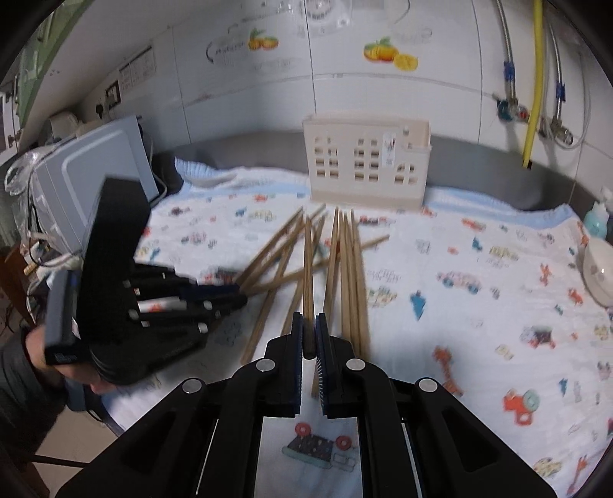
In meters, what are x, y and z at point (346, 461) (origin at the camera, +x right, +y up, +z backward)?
(0.027, -0.134, -0.114)

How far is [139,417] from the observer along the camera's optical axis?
0.440 feet

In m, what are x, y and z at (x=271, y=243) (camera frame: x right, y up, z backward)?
(-0.044, 0.022, -0.306)

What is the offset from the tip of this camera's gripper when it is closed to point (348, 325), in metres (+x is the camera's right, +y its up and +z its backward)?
(0.036, -0.019, -0.068)

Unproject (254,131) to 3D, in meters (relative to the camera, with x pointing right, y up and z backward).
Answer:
(-0.111, 0.280, -0.451)

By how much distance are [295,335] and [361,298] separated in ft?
0.418

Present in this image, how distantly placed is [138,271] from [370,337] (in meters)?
0.208

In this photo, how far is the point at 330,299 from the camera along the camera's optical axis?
0.225 m

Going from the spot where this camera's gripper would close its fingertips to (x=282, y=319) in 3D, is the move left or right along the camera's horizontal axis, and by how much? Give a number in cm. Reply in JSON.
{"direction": "left", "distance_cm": 2.3}

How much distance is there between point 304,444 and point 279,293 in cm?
15.1

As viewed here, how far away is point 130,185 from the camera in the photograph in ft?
0.290

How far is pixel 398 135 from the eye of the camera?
0.273m

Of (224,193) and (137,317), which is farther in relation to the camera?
(224,193)

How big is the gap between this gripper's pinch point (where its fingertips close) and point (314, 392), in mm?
69

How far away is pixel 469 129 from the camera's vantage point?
1.053 ft

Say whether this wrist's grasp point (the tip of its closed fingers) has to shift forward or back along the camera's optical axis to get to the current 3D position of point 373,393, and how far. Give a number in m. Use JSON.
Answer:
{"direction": "back", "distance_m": 0.065}

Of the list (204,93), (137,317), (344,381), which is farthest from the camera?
(204,93)

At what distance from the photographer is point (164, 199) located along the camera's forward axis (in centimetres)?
50.7

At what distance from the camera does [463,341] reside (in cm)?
17.0

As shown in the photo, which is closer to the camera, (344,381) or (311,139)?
(344,381)

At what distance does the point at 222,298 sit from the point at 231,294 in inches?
0.54

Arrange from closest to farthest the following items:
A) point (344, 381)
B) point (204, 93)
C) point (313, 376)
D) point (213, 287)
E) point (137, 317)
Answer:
point (344, 381)
point (137, 317)
point (313, 376)
point (213, 287)
point (204, 93)

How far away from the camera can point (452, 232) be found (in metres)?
0.296

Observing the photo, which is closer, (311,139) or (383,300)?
(383,300)

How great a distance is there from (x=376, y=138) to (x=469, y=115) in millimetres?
239

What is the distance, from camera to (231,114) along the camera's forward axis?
0.434 meters

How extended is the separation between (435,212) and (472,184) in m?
0.142
